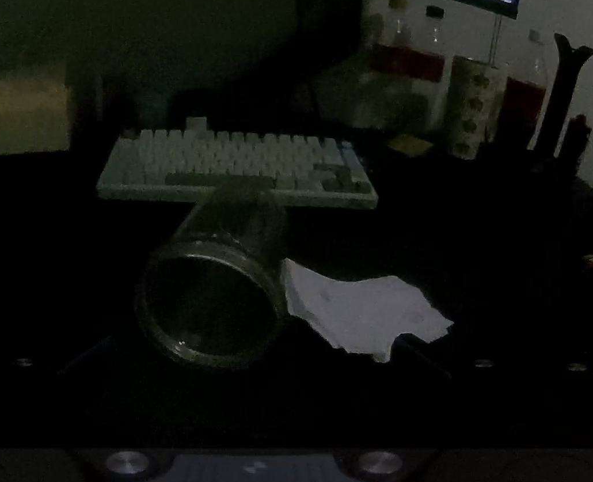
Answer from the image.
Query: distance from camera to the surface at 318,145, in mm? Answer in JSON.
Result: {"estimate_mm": 534}
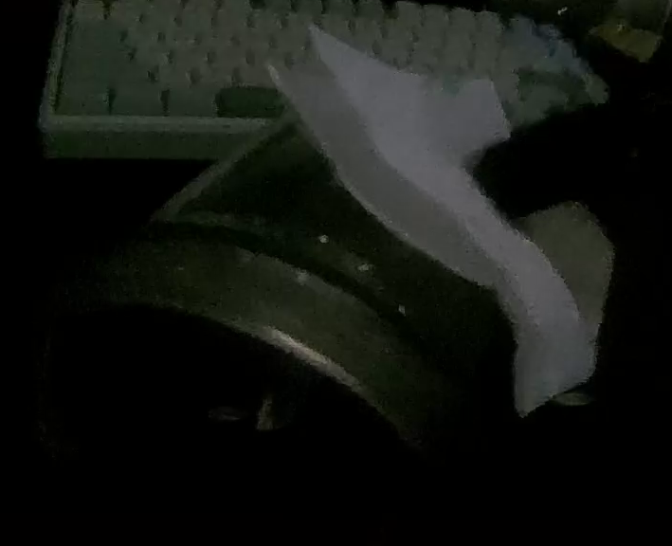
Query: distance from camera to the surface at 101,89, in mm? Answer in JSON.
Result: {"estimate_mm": 271}
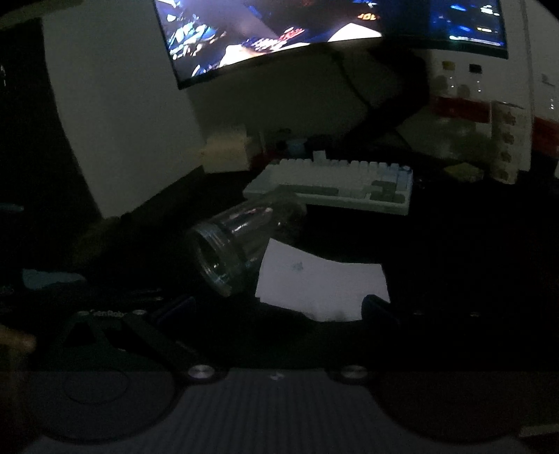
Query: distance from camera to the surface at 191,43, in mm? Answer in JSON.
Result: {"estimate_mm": 388}
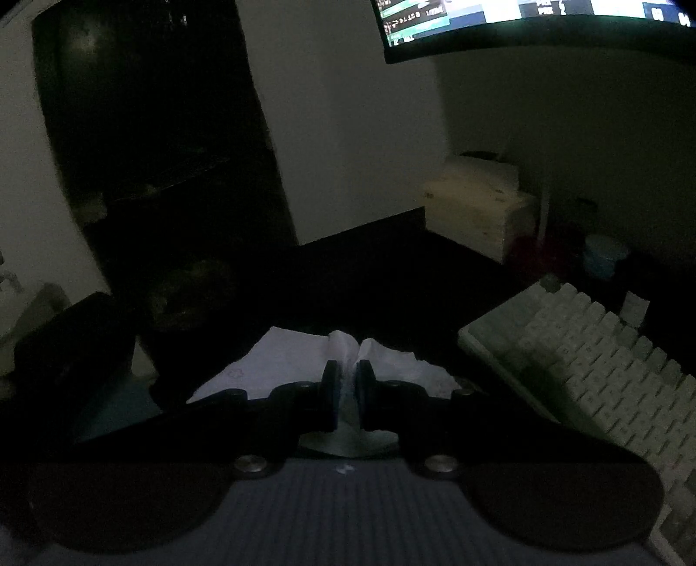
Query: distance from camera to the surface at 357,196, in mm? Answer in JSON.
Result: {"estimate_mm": 1017}
